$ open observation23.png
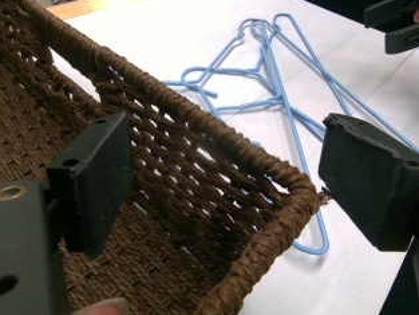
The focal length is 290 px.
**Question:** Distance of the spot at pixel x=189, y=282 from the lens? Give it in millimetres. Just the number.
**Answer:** 195

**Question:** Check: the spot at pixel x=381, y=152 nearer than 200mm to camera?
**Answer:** Yep.

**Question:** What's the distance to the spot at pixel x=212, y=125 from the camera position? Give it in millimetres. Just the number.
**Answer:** 133

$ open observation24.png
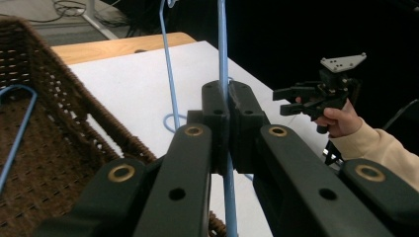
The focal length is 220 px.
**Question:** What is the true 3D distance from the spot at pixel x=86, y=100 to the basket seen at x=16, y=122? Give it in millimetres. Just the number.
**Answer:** 141

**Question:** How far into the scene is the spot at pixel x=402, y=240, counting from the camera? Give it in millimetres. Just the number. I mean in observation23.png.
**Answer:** 84

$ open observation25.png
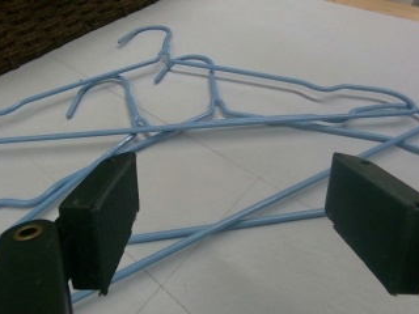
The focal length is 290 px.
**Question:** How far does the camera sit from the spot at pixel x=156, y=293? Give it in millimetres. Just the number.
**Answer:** 150

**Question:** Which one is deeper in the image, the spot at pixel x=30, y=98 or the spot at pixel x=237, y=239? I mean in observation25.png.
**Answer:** spot at pixel x=30, y=98

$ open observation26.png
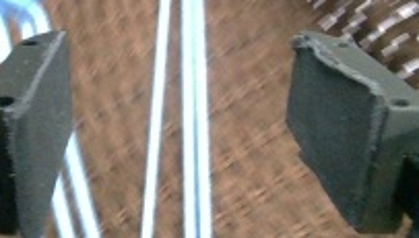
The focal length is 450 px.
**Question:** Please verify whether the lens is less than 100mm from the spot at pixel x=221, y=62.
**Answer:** Nope.

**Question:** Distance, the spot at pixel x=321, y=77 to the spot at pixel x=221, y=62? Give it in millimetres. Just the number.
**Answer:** 159

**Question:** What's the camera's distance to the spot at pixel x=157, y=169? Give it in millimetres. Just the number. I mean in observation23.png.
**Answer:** 182

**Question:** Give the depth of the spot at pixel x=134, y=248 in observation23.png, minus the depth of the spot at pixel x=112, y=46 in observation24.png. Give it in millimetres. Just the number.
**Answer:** -346

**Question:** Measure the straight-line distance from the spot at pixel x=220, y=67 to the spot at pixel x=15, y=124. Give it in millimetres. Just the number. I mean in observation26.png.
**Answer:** 191

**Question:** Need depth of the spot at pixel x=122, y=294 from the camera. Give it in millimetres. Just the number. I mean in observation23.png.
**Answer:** 184

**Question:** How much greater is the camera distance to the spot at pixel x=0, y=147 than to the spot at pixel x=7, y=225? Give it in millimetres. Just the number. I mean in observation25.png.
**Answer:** 45

